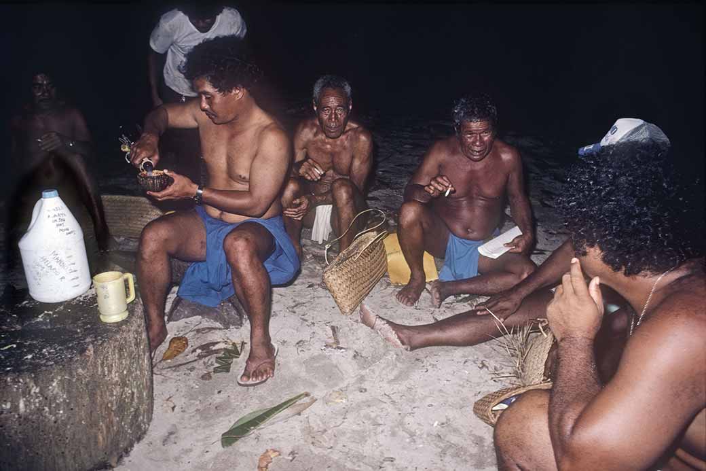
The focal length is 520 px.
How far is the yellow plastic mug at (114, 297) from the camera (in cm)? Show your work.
Opposite edges: (113, 270), (113, 323)
Real size ≈ 25.3 cm
Apparent size = 323 − 270 = 53 px
Distance = focal length × real size ÷ apparent size = 520 × 25.3 ÷ 53 = 248.2 cm
